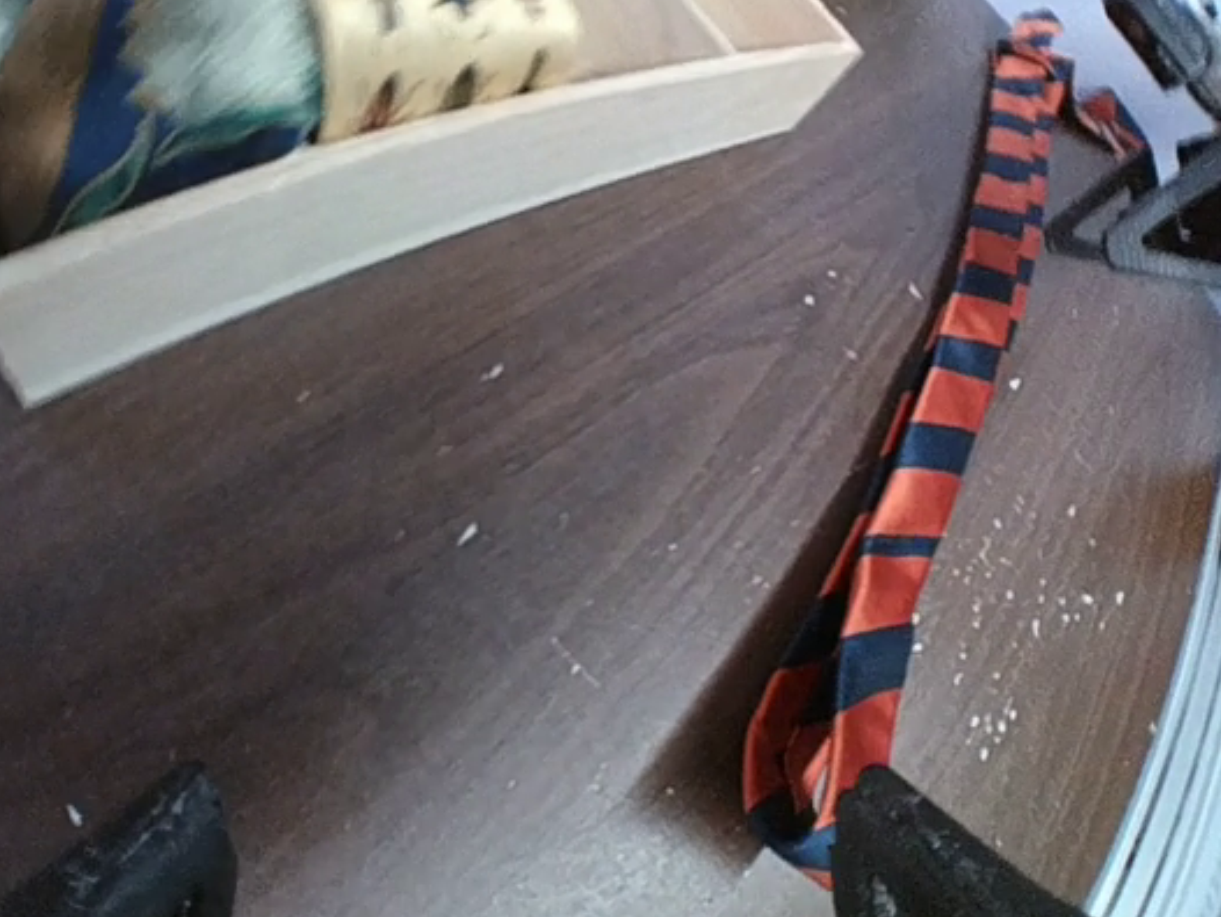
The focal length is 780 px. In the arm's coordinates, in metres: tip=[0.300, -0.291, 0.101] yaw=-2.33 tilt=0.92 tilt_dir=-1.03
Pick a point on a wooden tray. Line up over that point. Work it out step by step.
Wooden tray: at (709, 47)
Spot straight below the gripper: (410, 790)
Offset right in the picture: about 0.072 m
Offset up in the picture: about 0.221 m
Picture right, in the arm's axes = (cos(yaw), sin(yaw)) = (cos(-2.33), sin(-2.33)) = (-0.688, -0.725)
Picture up, in the arm's axes = (-sin(yaw), cos(yaw)) = (0.725, -0.688)
Move = offset right * picture right + offset up * picture up = 0.072 * (-0.688, -0.725) + 0.221 * (0.725, -0.688) = (0.111, -0.204) m
Goal = tip + move = (0.300, -0.291) + (0.111, -0.204) = (0.411, -0.495) m
Length of the move = sqrt(0.111^2 + (-0.204)^2) = 0.232 m
Already lined up (within 0.02 m)? 0.232 >= 0.02, so no
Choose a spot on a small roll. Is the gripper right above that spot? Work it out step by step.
Small roll: at (437, 17)
Spot straight below the gripper: (410, 790)
Offset right in the picture: about -0.022 m, ignoring height (the point only appears right of the landing spot because of the viewpoint)
Offset up in the picture: about 0.157 m
Picture right, in the arm's axes = (cos(yaw), sin(yaw)) = (cos(-2.33), sin(-2.33)) = (-0.688, -0.725)
Picture up, in the arm's axes = (-sin(yaw), cos(yaw)) = (0.725, -0.688)
Move = offset right * picture right + offset up * picture up = -0.022 * (-0.688, -0.725) + 0.157 * (0.725, -0.688) = (0.129, -0.092) m
Goal = tip + move = (0.300, -0.291) + (0.129, -0.092) = (0.429, -0.383) m
Length of the move = sqrt(0.129^2 + (-0.092)^2) = 0.158 m
Lined up (within 0.02 m)? 0.158 >= 0.02, so no
